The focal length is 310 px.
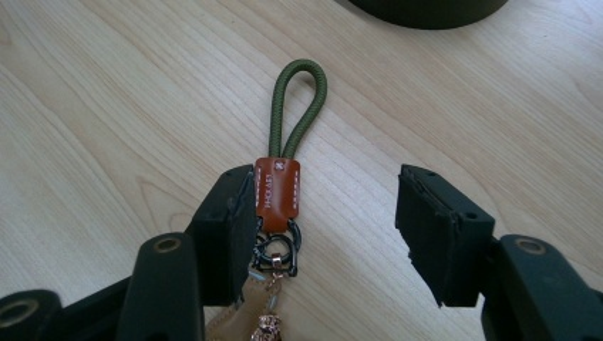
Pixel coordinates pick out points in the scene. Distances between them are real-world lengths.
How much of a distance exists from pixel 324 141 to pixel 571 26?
189mm

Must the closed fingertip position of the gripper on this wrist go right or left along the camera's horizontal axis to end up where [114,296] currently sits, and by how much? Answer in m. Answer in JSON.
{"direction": "left", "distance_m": 0.047}

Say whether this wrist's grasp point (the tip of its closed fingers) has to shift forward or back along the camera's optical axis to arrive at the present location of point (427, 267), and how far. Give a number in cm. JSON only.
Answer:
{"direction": "back", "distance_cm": 3.2}

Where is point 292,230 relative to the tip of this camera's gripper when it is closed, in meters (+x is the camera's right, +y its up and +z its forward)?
(-0.014, -0.026, 0.055)

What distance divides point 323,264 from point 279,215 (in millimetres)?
36

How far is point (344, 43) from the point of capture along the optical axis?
206 mm

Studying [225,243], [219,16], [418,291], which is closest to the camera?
[225,243]

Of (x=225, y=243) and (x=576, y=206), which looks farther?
(x=576, y=206)

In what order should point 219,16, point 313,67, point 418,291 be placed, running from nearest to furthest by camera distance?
point 418,291
point 313,67
point 219,16

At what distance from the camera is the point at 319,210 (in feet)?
0.576

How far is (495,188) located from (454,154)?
0.030 meters

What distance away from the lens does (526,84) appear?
0.197 meters

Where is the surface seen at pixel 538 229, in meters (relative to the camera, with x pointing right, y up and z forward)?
(0.133, -0.033, 0.172)

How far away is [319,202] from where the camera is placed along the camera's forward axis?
17.7cm

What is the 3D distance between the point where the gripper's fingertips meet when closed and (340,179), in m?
0.070

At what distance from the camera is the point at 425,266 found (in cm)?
8.2

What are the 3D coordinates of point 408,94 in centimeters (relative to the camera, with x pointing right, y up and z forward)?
(6.8, 4.8, 19.5)

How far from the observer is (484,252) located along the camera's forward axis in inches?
2.77

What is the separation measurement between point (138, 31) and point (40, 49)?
66mm

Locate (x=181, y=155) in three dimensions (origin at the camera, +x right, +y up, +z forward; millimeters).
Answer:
(-72, 9, 186)

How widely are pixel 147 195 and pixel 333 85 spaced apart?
13.1 cm

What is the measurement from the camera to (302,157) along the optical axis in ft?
0.605

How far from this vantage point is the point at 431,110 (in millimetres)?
192

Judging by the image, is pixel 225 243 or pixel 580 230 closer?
pixel 225 243

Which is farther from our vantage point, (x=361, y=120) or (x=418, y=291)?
(x=361, y=120)

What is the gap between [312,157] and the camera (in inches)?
7.26

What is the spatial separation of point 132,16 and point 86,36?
0.034 meters
